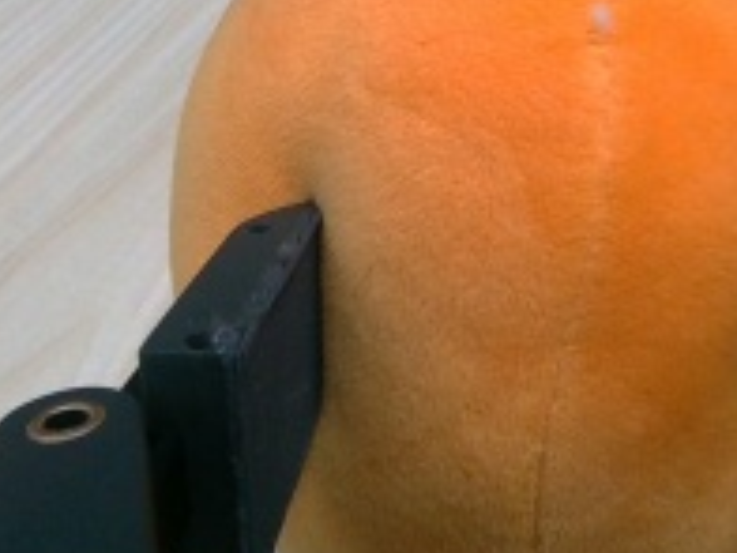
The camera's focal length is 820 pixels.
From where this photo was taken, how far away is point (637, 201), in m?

0.075

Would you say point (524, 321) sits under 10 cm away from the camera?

Yes

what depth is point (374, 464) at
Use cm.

8.8

